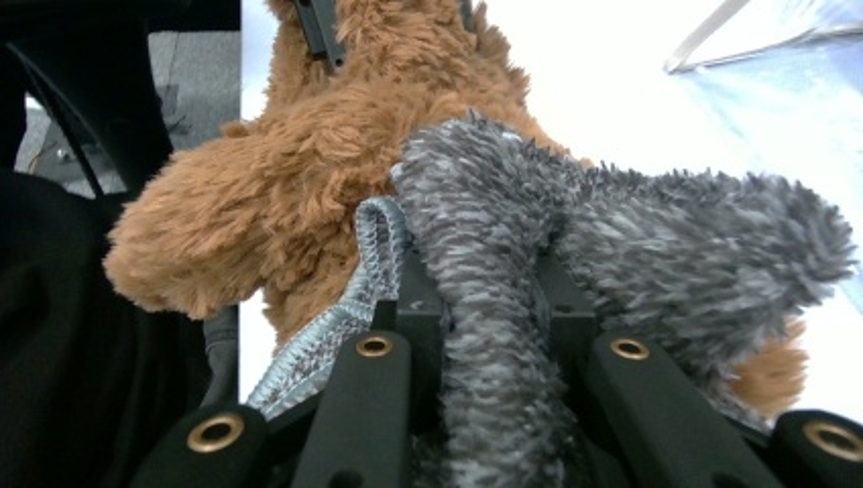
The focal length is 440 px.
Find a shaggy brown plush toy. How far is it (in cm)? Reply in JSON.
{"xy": [235, 228], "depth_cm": 11.7}
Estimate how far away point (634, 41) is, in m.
0.33
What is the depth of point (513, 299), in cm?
8.0
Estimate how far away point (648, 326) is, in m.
0.09
